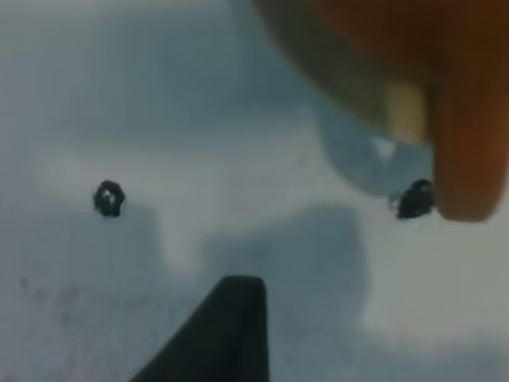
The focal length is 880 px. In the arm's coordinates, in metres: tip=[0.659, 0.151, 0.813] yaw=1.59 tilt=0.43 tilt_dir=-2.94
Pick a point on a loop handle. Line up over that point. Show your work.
Loop handle: pixel (473, 137)
Spot straight below the gripper: (419, 241)
Error right in the picture ~ 0.010 m
Error up in the picture ~ 0.024 m
Picture right, in the arm's axes = (cos(yaw), sin(yaw)) = (cos(1.59), sin(1.59)) = (-0.019, 1.000)
Picture up, in the arm's axes = (-sin(yaw), cos(yaw)) = (-1.000, -0.019)
Move = error right * picture right + error up * picture up = 0.010 * (-0.019, 1.000) + 0.024 * (-1.000, -0.019) = (-0.024, 0.010) m
Target = tip + move = (0.659, 0.151) + (-0.024, 0.010) = (0.635, 0.161) m
Distance to move = sqrt((-0.024)**2 + 0.010**2) = 0.026 m
Lined up already (within 0.02 m)? 0.026 >= 0.02, so no
